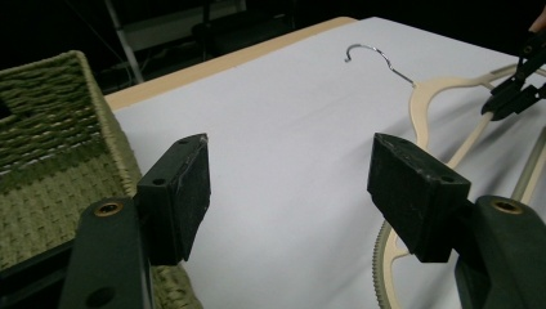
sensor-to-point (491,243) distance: 5.9 cm.
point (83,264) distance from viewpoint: 5.4 cm.
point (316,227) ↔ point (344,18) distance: 65.2 cm.
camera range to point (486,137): 35.6 cm.
